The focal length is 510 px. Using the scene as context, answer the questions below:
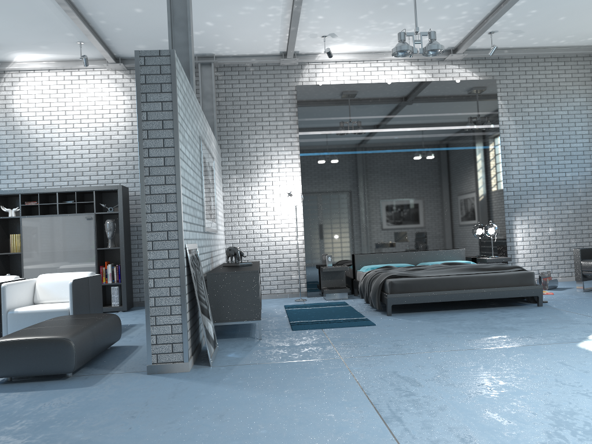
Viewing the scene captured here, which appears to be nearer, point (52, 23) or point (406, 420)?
point (406, 420)

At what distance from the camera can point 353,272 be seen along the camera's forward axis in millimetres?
8415

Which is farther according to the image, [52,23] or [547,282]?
[547,282]

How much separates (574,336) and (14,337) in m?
4.60

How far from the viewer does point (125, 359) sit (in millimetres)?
4475

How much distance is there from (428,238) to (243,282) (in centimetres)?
442

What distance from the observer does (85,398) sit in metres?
3.36

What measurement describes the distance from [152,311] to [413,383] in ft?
6.52

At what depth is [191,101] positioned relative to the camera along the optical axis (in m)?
4.90

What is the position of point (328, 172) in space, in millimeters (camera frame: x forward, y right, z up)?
(8452, 529, 815)

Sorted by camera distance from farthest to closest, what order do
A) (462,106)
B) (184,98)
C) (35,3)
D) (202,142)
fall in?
(462,106), (35,3), (202,142), (184,98)

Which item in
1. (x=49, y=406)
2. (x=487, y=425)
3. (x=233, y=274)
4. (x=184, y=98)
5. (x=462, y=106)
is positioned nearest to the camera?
(x=487, y=425)

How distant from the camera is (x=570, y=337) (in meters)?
4.44

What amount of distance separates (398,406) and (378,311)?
11.8 feet

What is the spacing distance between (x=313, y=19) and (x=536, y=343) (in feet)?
16.7

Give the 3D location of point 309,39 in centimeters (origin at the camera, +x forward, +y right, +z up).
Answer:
(784, 21, 279)

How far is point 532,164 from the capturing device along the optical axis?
8838mm

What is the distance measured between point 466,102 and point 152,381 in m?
7.06

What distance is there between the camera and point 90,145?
8.36 metres

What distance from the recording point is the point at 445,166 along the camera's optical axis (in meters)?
8.58

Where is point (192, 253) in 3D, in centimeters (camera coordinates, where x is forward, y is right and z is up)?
(438, -88, -27)

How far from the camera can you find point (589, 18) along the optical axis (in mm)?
7595

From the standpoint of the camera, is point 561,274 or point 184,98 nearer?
point 184,98
